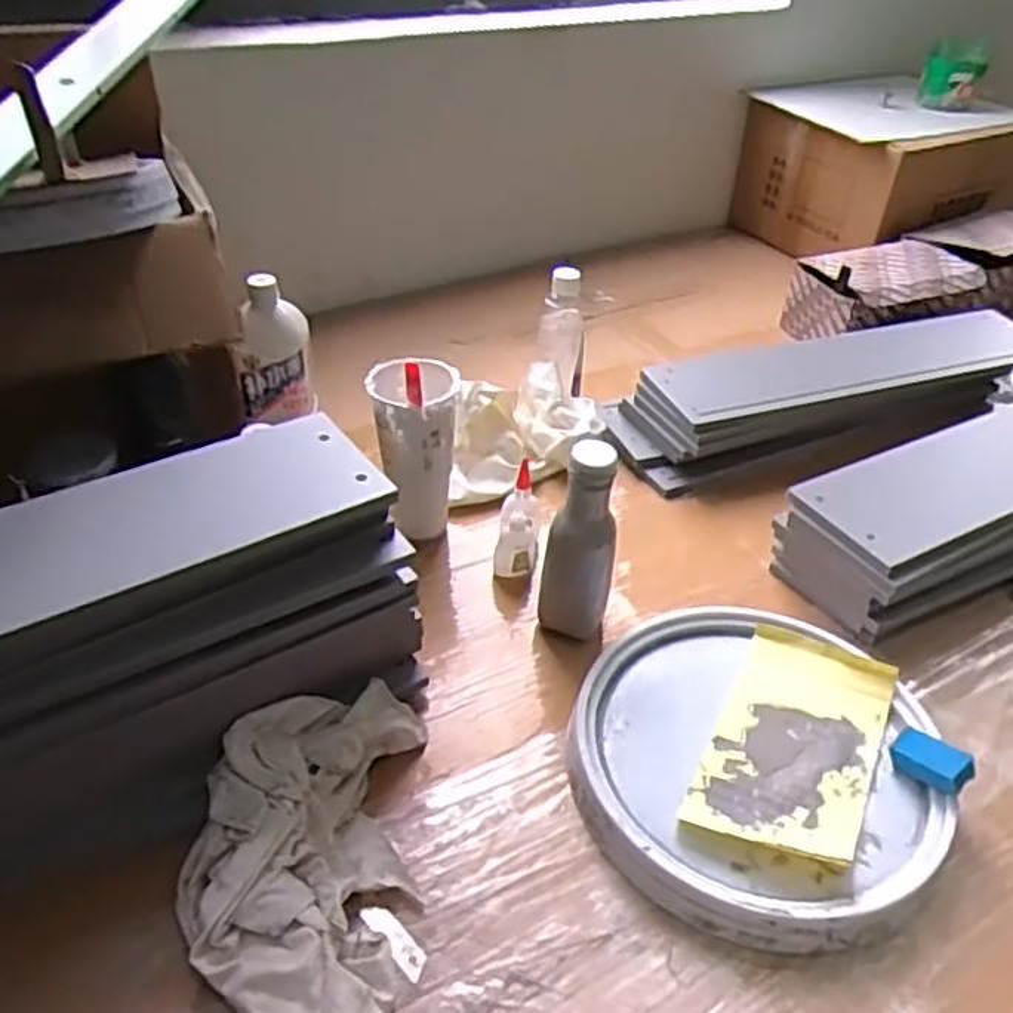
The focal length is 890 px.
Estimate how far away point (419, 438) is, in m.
0.81
